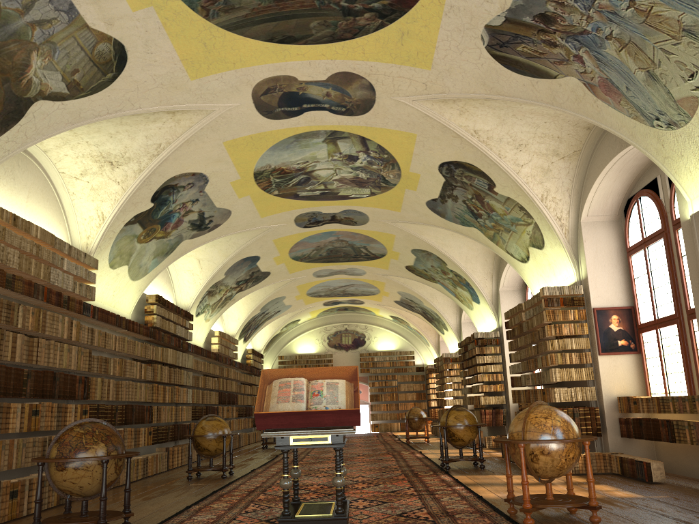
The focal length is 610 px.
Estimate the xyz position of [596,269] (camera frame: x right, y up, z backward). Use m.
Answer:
(5.30, 0.11, -12.99)

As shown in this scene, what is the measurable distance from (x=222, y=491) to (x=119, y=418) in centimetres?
421

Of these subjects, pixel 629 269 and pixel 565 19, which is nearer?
pixel 565 19

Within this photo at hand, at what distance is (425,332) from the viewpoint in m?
36.2

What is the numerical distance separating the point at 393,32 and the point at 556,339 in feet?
25.1

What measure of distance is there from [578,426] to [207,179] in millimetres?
9923

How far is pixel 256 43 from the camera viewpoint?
1010 cm

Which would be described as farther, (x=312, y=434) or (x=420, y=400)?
(x=420, y=400)

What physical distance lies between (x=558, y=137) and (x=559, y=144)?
22cm

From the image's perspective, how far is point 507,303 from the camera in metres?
20.8

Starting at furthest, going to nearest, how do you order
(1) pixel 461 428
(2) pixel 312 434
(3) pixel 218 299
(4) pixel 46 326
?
1. (3) pixel 218 299
2. (1) pixel 461 428
3. (4) pixel 46 326
4. (2) pixel 312 434

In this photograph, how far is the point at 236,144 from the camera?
44.1 feet

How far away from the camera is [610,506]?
8.25 metres

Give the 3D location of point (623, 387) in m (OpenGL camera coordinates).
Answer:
(5.64, -2.33, -12.45)

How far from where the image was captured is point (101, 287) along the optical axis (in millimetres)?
14454

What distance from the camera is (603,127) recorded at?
31.7 feet

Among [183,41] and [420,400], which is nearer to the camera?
[183,41]

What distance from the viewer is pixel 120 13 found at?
28.3ft

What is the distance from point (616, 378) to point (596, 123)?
5.58 m

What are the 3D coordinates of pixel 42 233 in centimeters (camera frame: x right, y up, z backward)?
(-550, 74, -1086)

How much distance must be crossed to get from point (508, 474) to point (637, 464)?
4.06m

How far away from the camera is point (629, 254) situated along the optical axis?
12.8m

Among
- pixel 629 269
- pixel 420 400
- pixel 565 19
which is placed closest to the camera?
pixel 565 19
